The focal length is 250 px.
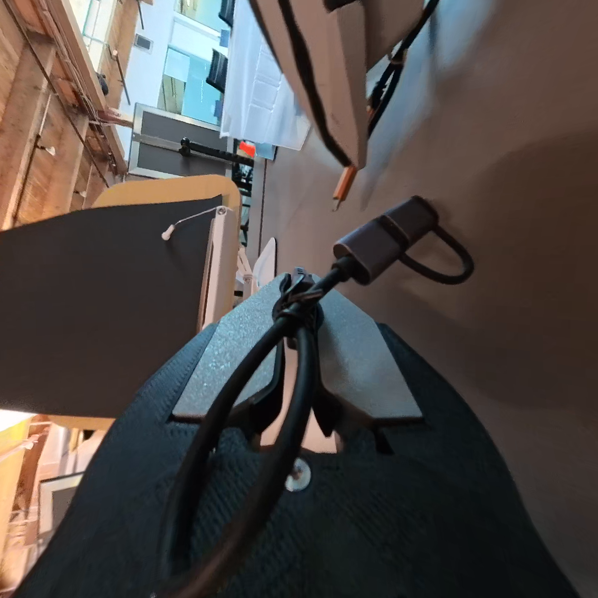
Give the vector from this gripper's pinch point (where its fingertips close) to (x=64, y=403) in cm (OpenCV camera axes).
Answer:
(-28.6, 14.2, 15.3)

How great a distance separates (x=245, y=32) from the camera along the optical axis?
0.221 metres

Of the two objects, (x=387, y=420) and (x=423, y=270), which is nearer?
(x=387, y=420)

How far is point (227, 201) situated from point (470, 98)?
0.296 meters

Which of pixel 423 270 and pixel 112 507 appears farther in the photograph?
pixel 423 270

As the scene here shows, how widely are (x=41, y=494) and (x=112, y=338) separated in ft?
1.817

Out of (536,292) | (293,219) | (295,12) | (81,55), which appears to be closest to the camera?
(536,292)

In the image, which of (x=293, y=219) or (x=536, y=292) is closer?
(x=536, y=292)

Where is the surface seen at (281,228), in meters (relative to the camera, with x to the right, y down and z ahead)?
(-0.027, -0.108, 0.387)

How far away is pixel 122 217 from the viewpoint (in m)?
0.367

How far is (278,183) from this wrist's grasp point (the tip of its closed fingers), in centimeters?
34.1

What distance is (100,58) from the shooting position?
4.639 m

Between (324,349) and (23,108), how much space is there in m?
5.584

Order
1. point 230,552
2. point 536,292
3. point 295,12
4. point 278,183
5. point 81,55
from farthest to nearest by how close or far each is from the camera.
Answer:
point 81,55, point 278,183, point 295,12, point 536,292, point 230,552

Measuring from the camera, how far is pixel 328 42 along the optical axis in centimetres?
10.3

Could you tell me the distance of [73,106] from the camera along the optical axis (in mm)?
4661

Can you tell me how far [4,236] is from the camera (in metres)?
0.439

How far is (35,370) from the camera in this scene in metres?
0.331

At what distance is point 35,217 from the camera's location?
4057 mm

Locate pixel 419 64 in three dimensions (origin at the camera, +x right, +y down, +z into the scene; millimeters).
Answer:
(71, -139, 148)

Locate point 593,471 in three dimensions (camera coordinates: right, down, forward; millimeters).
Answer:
(80, 47, 68)

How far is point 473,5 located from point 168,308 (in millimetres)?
350

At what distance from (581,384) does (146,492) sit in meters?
0.114

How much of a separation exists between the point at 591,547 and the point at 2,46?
584.6 cm

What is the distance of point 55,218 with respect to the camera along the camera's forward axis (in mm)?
400

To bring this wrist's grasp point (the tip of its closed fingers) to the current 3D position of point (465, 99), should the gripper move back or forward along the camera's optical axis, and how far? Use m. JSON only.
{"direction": "back", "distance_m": 0.035}

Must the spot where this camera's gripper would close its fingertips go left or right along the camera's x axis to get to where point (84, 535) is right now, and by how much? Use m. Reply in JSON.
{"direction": "left", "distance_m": 0.038}
